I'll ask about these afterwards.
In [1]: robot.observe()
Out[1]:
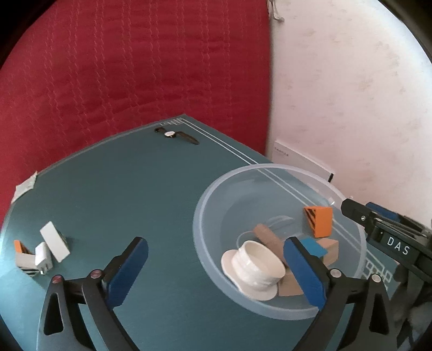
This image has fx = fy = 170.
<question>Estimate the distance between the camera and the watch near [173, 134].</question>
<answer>16.6 inches</answer>
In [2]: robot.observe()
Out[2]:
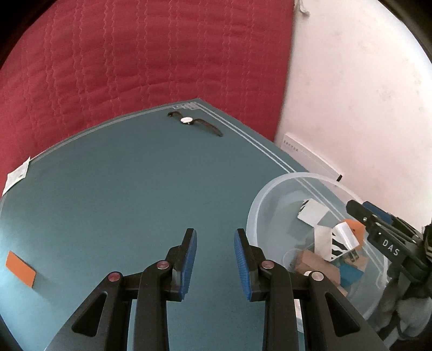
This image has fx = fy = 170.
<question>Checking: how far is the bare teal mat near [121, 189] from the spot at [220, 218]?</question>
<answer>6.1 inches</answer>
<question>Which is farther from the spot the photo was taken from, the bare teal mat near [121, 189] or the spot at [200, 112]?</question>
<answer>the spot at [200, 112]</answer>
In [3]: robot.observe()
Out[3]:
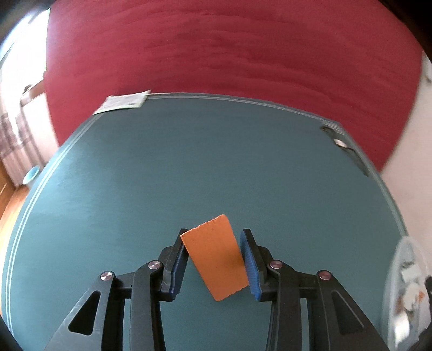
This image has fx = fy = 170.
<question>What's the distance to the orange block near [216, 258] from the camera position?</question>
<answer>3.8 inches</answer>
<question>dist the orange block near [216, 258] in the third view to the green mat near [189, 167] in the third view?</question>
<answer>6.1 inches</answer>
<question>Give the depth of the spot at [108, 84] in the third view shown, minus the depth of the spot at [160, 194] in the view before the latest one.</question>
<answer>6.1 inches</answer>
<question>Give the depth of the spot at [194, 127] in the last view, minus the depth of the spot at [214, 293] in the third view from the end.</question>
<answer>6.0 inches</answer>
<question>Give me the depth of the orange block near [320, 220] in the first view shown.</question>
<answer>7.5 inches</answer>
